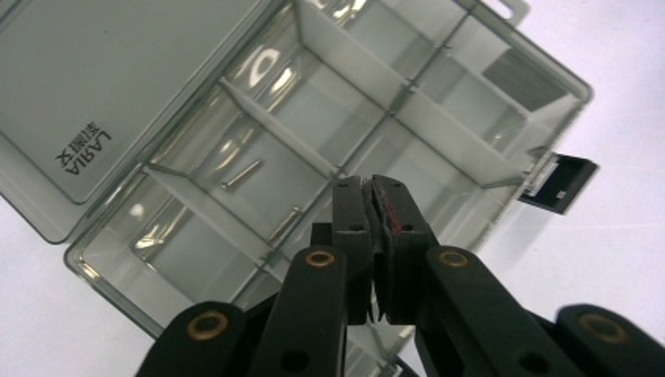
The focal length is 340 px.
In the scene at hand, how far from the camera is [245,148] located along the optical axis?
0.592 ft

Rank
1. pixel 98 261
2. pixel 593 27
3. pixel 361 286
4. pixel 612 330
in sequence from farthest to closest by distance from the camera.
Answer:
pixel 593 27 > pixel 98 261 > pixel 361 286 > pixel 612 330

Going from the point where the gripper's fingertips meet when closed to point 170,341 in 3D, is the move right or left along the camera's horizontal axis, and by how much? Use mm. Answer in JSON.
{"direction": "left", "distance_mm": 33}

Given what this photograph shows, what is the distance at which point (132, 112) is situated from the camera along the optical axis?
6.99 inches

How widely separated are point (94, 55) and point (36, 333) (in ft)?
0.48

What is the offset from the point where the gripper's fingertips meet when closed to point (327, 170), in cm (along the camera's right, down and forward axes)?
(-1.2, -1.6, 5.0)

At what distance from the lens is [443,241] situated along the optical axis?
0.18m

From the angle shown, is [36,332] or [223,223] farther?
[36,332]

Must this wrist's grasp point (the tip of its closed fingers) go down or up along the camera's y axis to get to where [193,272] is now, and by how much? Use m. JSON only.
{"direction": "down", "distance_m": 0.036}

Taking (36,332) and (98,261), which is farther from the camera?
(36,332)

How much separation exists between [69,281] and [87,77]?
10.6cm

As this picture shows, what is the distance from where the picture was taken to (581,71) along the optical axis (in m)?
0.19

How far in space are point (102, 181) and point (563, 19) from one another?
258 mm

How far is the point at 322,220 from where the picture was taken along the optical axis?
0.581 feet

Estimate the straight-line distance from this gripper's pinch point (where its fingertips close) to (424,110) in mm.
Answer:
66

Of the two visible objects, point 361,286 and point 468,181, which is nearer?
point 361,286

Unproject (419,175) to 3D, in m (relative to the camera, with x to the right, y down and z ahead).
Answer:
(0.046, -0.007, 0.183)

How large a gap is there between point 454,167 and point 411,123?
3.4cm

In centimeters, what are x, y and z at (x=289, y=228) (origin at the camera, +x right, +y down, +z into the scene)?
(-2.3, 2.1, 17.8)

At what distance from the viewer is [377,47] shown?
18.6 centimetres

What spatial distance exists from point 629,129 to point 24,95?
0.33m

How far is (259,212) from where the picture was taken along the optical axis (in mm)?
179

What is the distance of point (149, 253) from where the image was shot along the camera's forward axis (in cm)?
17.5

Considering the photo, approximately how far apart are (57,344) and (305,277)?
183mm

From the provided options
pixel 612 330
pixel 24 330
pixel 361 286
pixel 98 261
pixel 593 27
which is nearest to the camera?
pixel 612 330

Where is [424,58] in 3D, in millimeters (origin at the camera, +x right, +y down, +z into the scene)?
(50, -71, 187)

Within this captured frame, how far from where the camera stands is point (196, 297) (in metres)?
0.17
